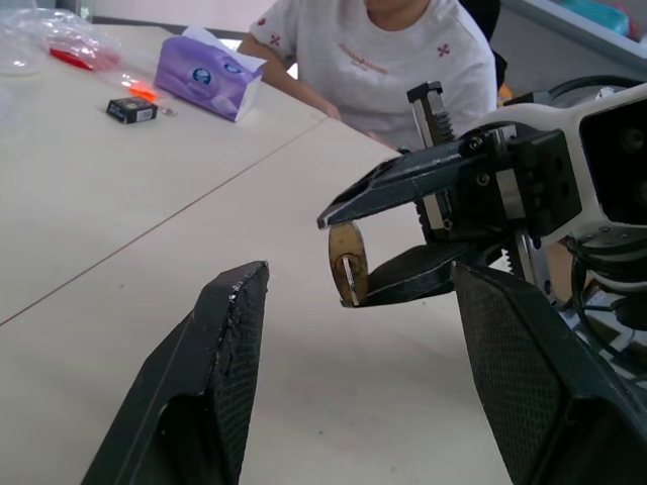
(1) Estimate depth: the padlock at [349, 265]. A rough figure will do.
Solution: 121 millimeters
(2) What depth does the camera see the person at [390, 62] at? A rough figure will do.
Solution: 862 millimeters
(3) How far is the point at [265, 284] from where the picture was taken? A rough figure will do.
Solution: 100 millimeters
(4) Who is nearer to the camera, the point at [99, 290] or the point at [368, 342]?
Solution: the point at [99, 290]
(5) Work out which of the point at [509, 448] and the point at [527, 231] is closer to the camera.
Solution: the point at [509, 448]
